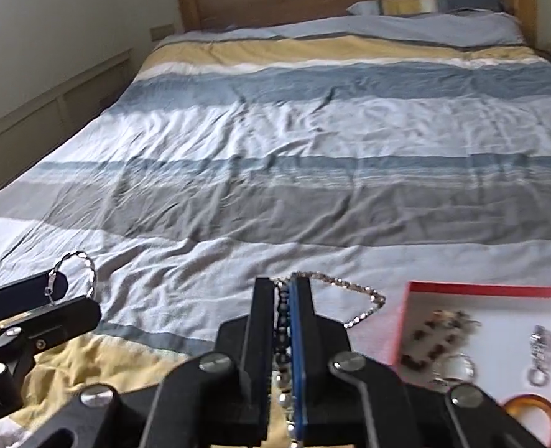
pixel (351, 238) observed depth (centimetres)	53.3
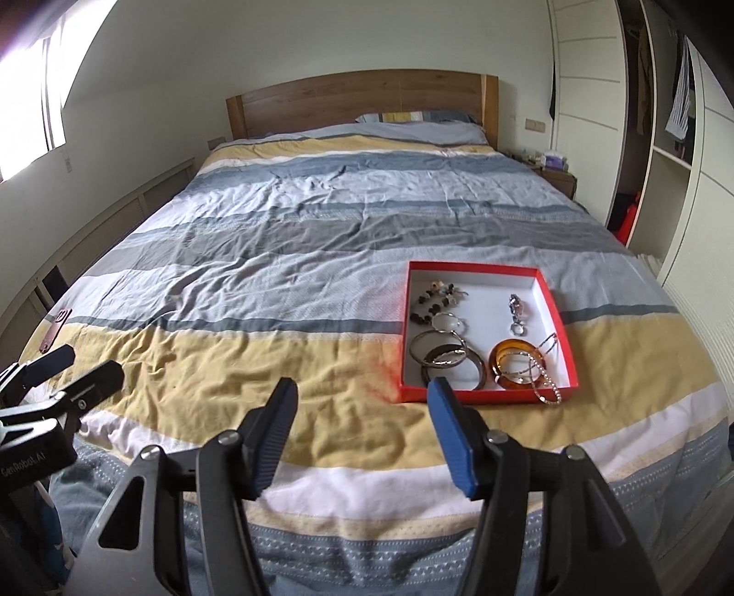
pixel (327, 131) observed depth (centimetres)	136.5
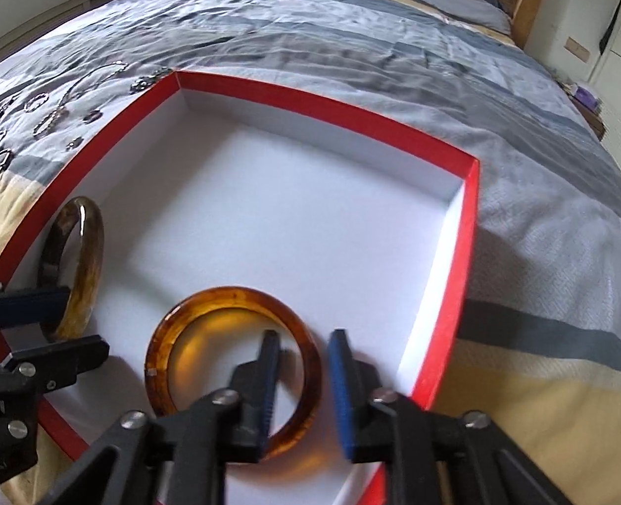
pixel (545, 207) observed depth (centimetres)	19.0
